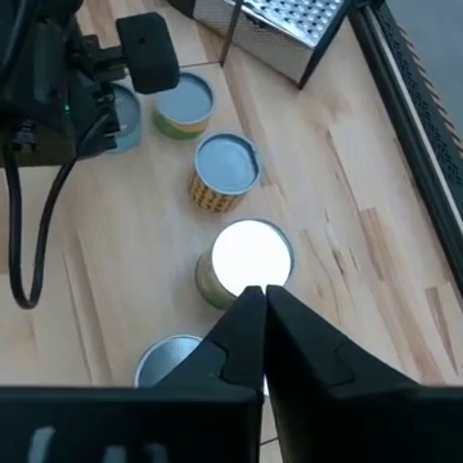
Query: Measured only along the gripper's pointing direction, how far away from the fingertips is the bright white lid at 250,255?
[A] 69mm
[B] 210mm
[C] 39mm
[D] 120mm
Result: B
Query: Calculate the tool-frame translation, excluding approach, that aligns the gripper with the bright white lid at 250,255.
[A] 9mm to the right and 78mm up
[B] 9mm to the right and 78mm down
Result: B
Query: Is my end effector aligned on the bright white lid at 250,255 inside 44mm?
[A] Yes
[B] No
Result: B
